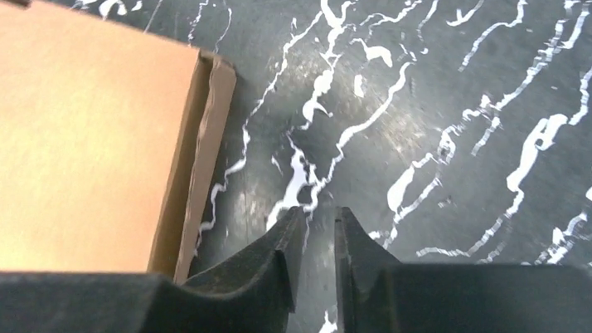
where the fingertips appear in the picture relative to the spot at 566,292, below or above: above
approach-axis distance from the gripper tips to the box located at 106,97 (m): 0.025
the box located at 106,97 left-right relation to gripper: left
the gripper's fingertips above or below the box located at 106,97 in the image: below
